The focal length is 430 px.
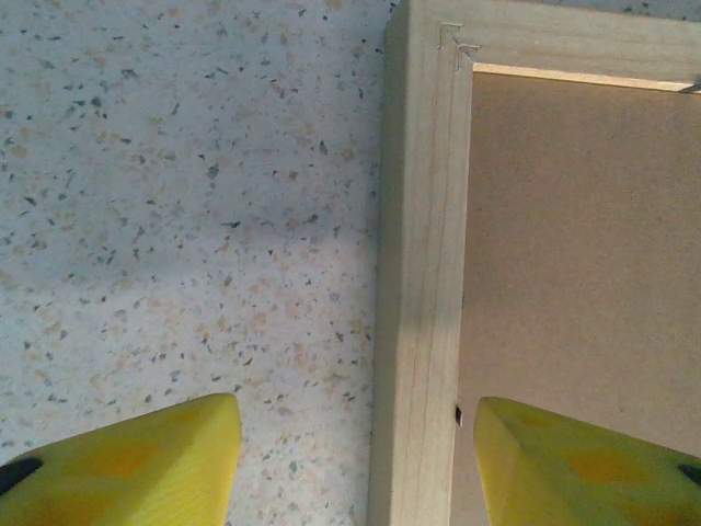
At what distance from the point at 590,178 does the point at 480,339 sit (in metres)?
0.06

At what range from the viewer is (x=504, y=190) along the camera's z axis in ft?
0.42

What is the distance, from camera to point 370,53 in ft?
0.43

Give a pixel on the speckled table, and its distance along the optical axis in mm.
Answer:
(186, 198), 126 mm

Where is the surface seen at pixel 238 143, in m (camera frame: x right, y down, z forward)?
(-0.033, -0.036, 0.127)

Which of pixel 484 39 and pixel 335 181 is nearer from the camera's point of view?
pixel 484 39

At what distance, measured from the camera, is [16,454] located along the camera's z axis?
0.407ft

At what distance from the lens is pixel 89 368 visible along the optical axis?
0.12 meters

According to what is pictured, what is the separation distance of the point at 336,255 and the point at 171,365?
2.38 inches

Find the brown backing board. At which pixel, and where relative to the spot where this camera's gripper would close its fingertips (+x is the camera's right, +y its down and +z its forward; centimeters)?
[581, 252], offset (7.1, -3.7, 4.0)

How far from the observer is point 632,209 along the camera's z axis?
0.13 meters

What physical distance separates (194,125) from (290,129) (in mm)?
28

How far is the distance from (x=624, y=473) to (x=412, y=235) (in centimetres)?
6.8

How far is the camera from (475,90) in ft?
0.40

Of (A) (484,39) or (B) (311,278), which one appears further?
(B) (311,278)

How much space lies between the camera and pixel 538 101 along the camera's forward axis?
0.13m

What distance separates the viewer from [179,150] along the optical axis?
0.409 feet

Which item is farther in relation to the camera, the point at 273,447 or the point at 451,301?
the point at 273,447

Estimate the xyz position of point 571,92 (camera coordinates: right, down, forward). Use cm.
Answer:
(6.6, -5.1, 12.7)
